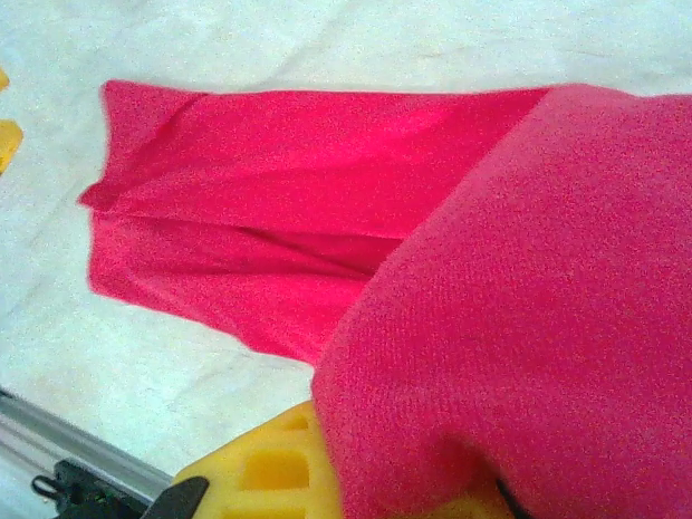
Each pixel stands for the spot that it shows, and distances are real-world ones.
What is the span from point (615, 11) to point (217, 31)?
276 mm

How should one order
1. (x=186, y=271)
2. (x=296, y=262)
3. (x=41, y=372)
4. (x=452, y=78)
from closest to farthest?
1. (x=452, y=78)
2. (x=296, y=262)
3. (x=186, y=271)
4. (x=41, y=372)

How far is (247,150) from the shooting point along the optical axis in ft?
1.089

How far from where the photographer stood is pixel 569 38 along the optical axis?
0.778 feet

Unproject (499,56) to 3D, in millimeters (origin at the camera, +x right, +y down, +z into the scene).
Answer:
(89, -118, 254)

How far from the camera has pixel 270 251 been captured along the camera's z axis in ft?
1.060

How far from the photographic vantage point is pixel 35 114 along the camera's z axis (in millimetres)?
474

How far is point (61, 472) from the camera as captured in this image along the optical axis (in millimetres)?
506

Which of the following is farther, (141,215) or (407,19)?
(141,215)

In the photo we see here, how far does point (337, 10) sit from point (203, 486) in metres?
0.312

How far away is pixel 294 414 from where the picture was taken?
8.4 cm

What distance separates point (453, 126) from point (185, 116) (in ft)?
0.752

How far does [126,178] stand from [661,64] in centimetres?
40.8

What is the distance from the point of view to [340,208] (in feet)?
0.970

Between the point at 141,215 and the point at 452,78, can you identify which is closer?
the point at 452,78

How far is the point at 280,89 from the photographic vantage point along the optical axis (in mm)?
324

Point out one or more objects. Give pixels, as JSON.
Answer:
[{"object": "cloth", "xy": [527, 306]}]

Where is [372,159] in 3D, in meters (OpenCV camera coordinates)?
(0.017, -0.065, 0.283)
